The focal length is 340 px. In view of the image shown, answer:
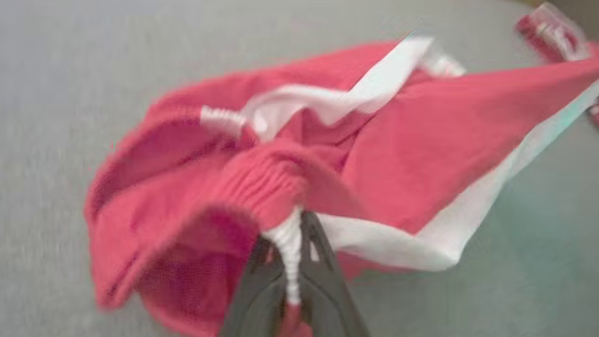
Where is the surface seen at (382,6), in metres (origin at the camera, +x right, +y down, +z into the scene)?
(0.098, -0.190, 0.411)

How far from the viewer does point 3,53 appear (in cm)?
22.2

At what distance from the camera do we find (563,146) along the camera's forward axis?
0.354 metres

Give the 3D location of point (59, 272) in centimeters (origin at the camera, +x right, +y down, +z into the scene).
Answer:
(-11.8, 5.1, 15.7)

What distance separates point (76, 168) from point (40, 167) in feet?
0.060

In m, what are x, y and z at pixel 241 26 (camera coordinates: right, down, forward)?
(-0.051, -0.125, 0.307)

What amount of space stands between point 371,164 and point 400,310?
0.092 m

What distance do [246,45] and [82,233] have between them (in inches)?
7.69

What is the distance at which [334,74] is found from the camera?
22.0cm

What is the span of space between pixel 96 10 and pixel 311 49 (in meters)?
0.180

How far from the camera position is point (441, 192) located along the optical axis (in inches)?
7.40

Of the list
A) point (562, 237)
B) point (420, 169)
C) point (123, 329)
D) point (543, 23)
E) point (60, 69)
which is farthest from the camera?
point (543, 23)

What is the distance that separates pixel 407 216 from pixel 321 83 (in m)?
0.095

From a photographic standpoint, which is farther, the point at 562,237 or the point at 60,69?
the point at 562,237

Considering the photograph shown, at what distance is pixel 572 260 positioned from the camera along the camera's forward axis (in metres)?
0.277

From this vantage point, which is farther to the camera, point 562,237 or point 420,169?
point 562,237

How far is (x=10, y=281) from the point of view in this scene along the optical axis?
150 millimetres

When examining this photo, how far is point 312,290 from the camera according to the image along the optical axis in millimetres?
74

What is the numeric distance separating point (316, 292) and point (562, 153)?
0.383 m

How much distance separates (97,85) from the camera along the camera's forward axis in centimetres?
22.6

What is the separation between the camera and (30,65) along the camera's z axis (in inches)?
8.71

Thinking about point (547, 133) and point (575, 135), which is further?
point (575, 135)

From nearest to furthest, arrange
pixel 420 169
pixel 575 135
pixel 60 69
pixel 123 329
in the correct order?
pixel 123 329
pixel 420 169
pixel 60 69
pixel 575 135
